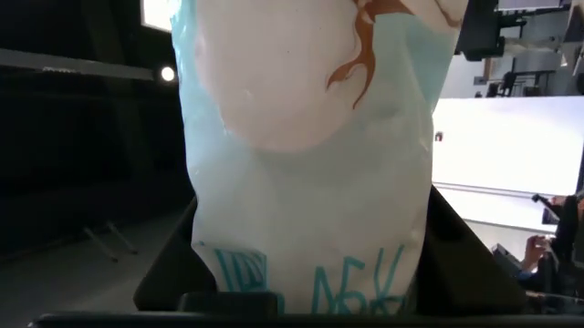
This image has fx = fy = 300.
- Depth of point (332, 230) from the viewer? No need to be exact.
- 70 mm
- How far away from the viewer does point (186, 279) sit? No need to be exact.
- 74 mm
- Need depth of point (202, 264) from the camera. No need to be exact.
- 78 mm
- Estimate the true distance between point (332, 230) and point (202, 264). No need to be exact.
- 36 mm
